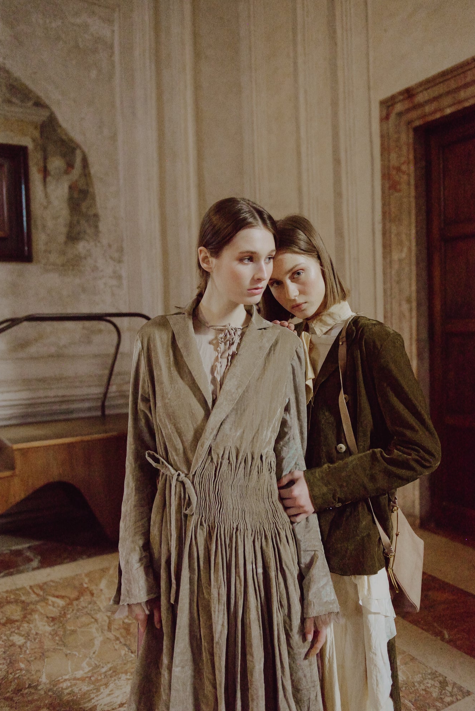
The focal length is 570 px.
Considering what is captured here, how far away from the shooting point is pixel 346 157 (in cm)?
404

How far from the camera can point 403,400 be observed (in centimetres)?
140

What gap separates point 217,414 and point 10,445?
103 inches

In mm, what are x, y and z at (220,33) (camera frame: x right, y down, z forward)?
(-157, -2900, 5099)

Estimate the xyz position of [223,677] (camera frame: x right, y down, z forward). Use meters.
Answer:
(-0.03, 0.71, 1.25)

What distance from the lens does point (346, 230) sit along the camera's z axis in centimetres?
405

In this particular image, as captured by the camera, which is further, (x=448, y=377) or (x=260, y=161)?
(x=260, y=161)

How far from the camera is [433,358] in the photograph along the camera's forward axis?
152 inches

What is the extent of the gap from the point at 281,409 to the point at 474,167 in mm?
2843

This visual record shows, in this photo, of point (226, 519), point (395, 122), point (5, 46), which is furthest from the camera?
point (5, 46)

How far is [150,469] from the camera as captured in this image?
4.75 feet

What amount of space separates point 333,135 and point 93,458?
9.34ft

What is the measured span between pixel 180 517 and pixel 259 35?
15.5 feet

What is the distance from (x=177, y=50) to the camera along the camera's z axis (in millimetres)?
4978

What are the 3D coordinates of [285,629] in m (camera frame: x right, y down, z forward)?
(0.11, 0.63, 1.31)

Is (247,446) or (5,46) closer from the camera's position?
(247,446)

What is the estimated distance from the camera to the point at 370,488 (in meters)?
1.40

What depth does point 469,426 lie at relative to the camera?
144 inches

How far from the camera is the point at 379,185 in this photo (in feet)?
12.6

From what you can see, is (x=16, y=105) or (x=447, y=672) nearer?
(x=447, y=672)

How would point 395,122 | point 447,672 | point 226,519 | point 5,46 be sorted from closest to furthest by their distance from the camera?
point 226,519, point 447,672, point 395,122, point 5,46

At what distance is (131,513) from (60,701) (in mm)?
1310

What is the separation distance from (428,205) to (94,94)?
2953mm
